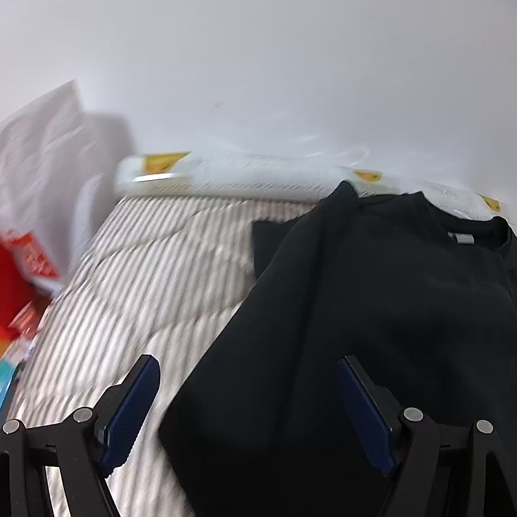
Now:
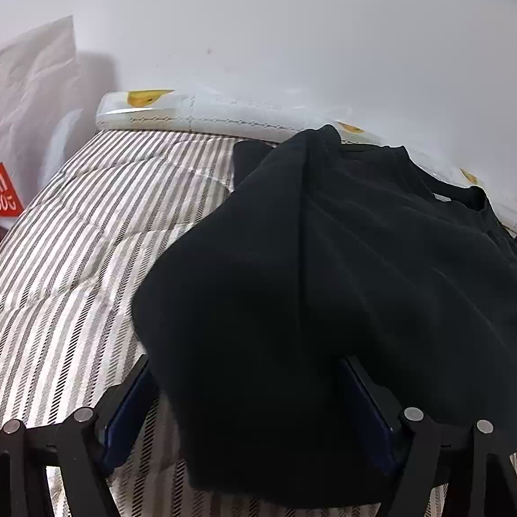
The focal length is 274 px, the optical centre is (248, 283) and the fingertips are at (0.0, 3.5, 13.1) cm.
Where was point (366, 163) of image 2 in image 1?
[384, 218]
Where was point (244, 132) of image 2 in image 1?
[262, 195]
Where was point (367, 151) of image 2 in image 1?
[385, 202]
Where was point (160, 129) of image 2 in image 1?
[180, 195]
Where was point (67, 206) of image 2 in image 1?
[100, 293]
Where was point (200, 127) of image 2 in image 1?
[219, 192]
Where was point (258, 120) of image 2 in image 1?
[275, 181]
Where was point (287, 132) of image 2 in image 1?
[304, 191]
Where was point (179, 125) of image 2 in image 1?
[198, 192]
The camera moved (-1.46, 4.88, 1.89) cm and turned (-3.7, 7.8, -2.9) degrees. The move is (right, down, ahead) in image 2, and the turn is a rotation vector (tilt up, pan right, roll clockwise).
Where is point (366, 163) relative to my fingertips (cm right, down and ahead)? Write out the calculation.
In image 1: (384, 218)
Lens distortion: too large to triangulate
Depth: about 23.8 cm
Right of the camera: about 11.9 cm
Down from the camera: about -12.0 cm
From the fingertips = (right, down, depth) - fingertips = (11.9, -12.0, 23.8) - (0.0, 3.5, 13.1) = (11.9, -15.5, 10.7) cm
Between the fingers? no
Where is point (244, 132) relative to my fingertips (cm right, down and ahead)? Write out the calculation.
In image 1: (262, 195)
Lens distortion: too large to triangulate
Depth: about 27.2 cm
Right of the camera: about -0.5 cm
Down from the camera: about -16.7 cm
From the fingertips = (right, down, depth) - fingertips = (-0.5, -16.7, 27.2) - (0.0, 3.5, 13.1) = (-0.5, -20.2, 14.1) cm
Between the fingers? no
